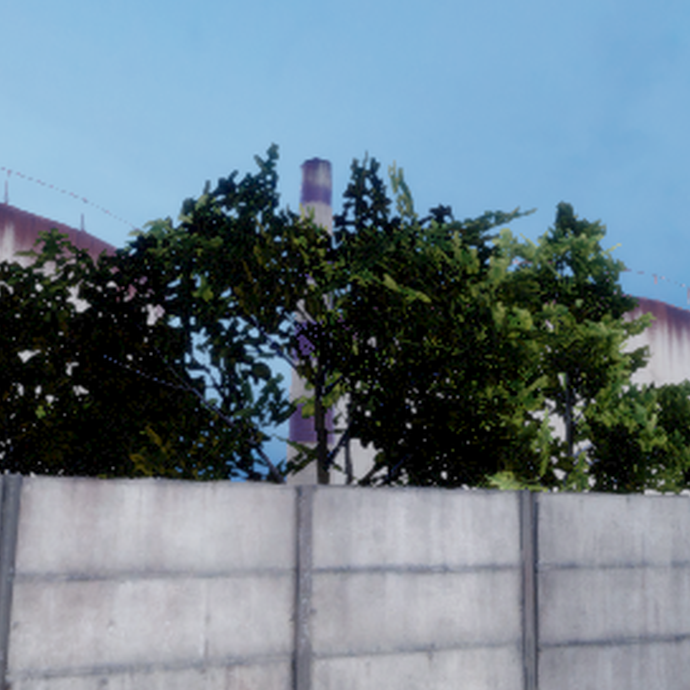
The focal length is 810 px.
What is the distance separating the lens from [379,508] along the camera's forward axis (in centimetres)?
925

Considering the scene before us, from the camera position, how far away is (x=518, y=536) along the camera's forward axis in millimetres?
9840

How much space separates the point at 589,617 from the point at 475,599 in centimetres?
164

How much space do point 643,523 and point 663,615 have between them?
1244 mm

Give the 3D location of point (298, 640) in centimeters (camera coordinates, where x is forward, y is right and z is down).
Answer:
(854, -47, 318)

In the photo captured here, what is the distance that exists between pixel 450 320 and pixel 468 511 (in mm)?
3263

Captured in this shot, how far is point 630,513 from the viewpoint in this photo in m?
10.4

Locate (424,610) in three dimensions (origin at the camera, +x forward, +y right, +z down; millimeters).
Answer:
(9180, 958, 3101)

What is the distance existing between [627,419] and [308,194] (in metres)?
63.2

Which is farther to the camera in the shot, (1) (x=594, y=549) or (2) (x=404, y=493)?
(1) (x=594, y=549)

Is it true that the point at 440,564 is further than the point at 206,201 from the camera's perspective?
No

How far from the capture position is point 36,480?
8.04m

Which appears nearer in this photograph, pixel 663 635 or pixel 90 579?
pixel 90 579

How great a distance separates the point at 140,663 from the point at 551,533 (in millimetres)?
5011

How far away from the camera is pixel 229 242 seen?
12.5 m

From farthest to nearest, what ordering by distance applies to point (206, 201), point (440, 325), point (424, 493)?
point (206, 201)
point (440, 325)
point (424, 493)

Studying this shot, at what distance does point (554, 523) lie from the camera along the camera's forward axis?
990 cm

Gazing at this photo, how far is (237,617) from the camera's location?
8416 mm

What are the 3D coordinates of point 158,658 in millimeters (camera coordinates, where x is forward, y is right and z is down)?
(8058, -1810, 3134)

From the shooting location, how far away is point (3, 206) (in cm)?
7173

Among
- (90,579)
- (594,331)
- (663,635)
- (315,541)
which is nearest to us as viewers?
(90,579)

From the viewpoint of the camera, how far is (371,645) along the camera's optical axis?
8.86 metres

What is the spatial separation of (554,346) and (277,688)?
37.1 ft
